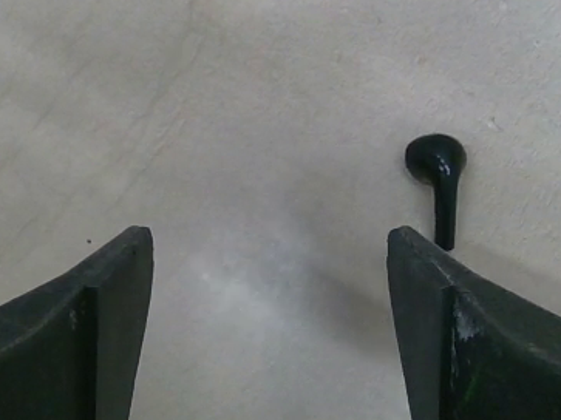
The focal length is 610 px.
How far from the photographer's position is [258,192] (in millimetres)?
193

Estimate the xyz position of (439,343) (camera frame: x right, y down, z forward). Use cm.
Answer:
(2.7, 2.3, 10.5)

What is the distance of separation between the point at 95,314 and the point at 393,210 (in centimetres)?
10.1

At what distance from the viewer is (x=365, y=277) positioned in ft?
0.60

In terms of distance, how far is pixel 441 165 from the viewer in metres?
0.17

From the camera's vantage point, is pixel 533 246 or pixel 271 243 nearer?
pixel 533 246

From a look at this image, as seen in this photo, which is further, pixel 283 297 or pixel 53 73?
pixel 53 73

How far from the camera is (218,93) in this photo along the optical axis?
0.20 meters

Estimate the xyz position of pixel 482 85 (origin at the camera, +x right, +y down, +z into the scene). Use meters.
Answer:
(0.056, -0.035, 0.167)

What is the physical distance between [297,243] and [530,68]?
0.08 m

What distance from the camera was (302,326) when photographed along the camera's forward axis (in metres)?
0.19

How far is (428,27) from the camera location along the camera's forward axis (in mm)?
171

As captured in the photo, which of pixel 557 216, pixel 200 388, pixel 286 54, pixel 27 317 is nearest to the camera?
pixel 27 317

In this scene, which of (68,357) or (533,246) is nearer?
(68,357)

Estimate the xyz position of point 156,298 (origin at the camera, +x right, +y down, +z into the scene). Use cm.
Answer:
(-4.2, 3.0, 21.0)

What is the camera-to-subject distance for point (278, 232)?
19.2cm

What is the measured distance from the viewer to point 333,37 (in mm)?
181

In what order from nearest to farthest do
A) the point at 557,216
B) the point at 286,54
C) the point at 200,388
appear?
the point at 557,216 → the point at 286,54 → the point at 200,388

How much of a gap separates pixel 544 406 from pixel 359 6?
5.45 inches

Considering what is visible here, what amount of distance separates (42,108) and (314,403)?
5.55 inches

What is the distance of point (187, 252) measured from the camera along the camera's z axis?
0.20m

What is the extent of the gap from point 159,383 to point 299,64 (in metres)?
0.12

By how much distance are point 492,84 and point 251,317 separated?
10.2 centimetres
